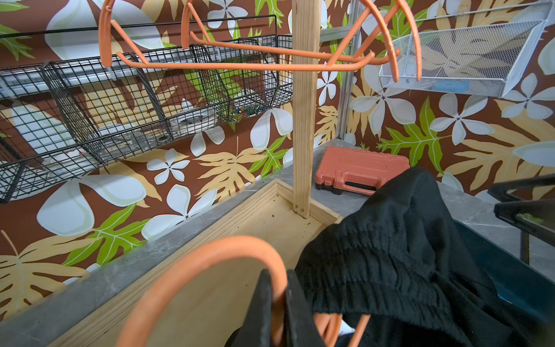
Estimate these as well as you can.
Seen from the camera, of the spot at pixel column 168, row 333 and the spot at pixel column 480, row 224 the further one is the spot at pixel column 480, row 224.
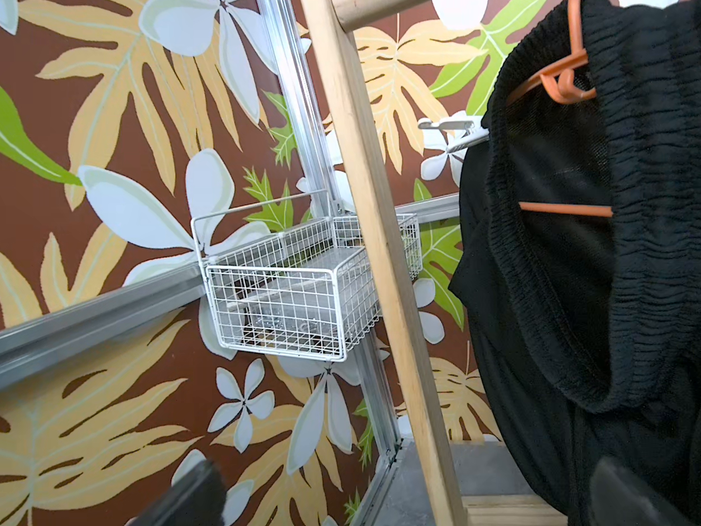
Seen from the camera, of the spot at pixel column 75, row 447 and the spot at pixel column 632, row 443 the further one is the spot at pixel column 75, row 447.
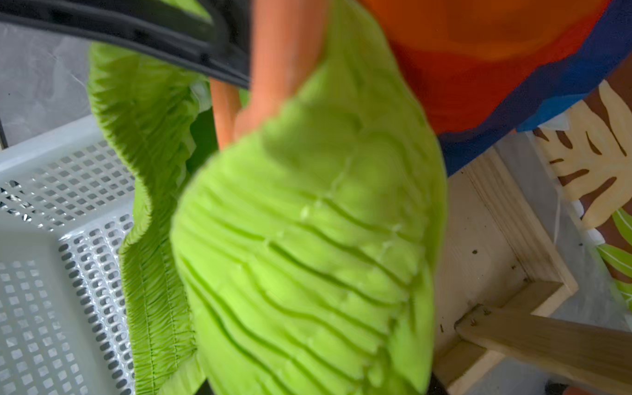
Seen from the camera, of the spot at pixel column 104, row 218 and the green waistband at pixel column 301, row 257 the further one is the spot at pixel column 104, row 218.
